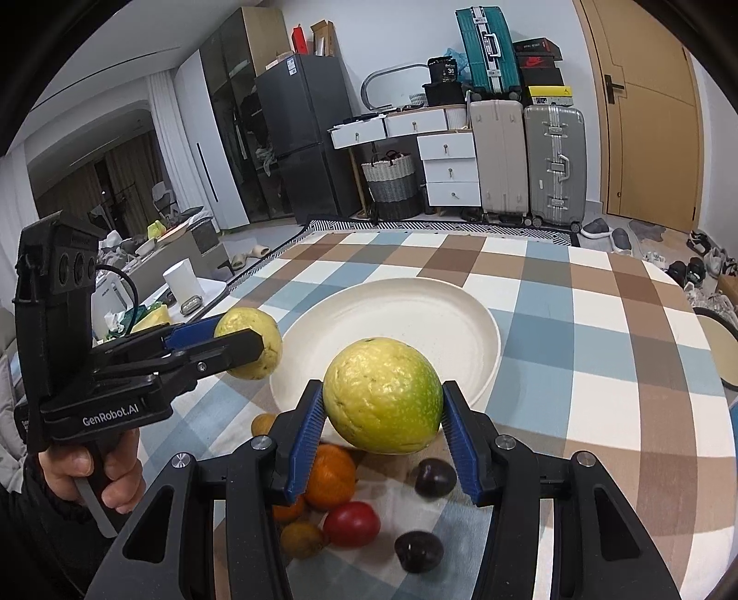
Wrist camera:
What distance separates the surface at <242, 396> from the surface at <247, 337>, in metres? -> 0.144 m
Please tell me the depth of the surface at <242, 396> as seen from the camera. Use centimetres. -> 26.4 cm
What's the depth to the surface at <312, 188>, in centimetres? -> 215.7 cm
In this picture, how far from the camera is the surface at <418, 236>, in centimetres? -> 49.7 cm
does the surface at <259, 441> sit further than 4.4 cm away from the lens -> yes
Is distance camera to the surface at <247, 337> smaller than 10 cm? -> no
